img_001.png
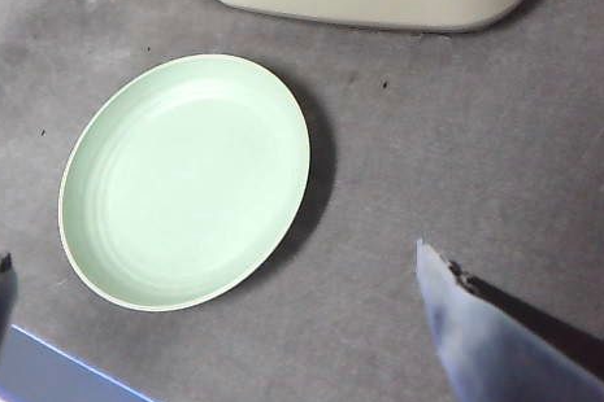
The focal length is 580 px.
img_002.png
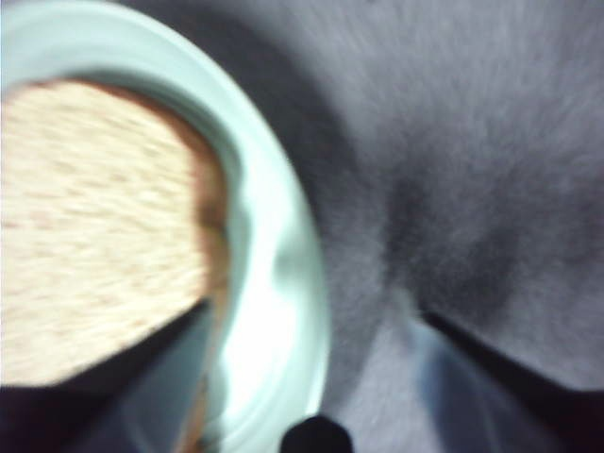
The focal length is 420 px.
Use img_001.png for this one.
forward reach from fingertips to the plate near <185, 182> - 27.9 cm
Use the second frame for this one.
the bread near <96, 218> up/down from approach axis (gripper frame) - 1.9 cm up
